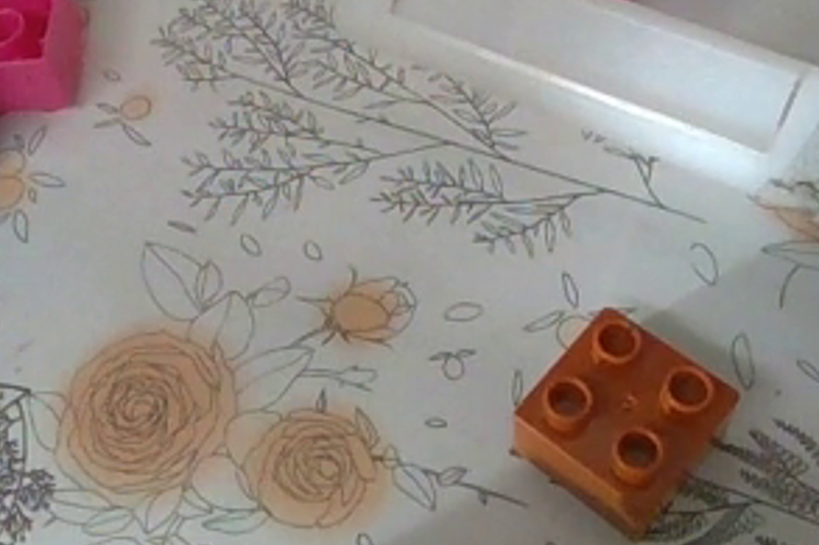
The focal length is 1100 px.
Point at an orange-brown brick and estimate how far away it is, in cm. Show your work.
Pixel: (627, 415)
Edges: (569, 488), (672, 349)
Apparent size = √((672 - 569)² + (488 - 349)²) = 173 px
Actual size ≈ 3.4 cm
Distance from the camera = focal length · actual size / apparent size = 1100 · 3.4 / 173 = 21.6 cm
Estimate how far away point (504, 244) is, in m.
0.257
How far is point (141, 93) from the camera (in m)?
0.299
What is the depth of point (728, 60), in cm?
22.3
